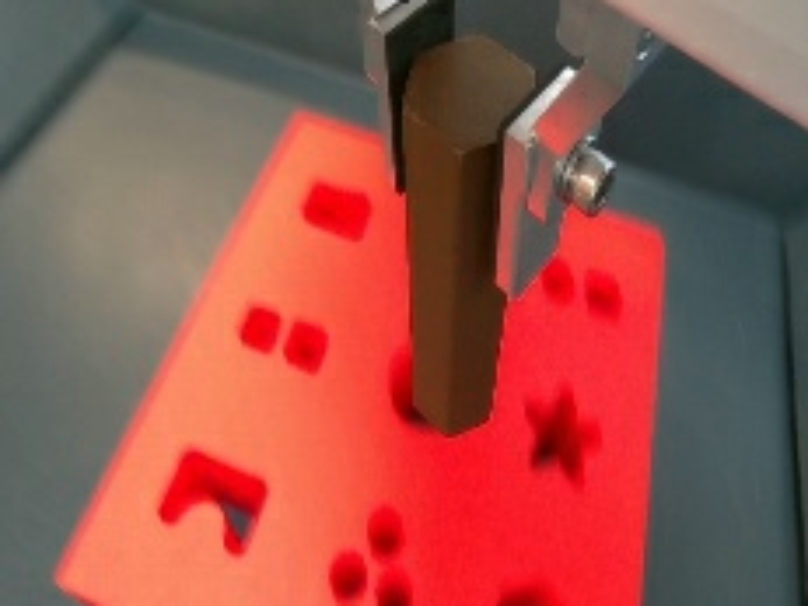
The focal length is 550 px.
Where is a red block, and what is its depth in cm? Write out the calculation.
Pixel: (278, 513)
Edges: (181, 332), (641, 548)
Span in the image = √((641 - 181)² + (548 - 332)²) = 508 px
Real span ≈ 22.9 cm
Distance = focal length × real span / span in the image = 550 × 22.9 / 508 = 24.8 cm
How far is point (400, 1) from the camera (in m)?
0.13
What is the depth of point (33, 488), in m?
0.28
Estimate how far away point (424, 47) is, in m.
0.13
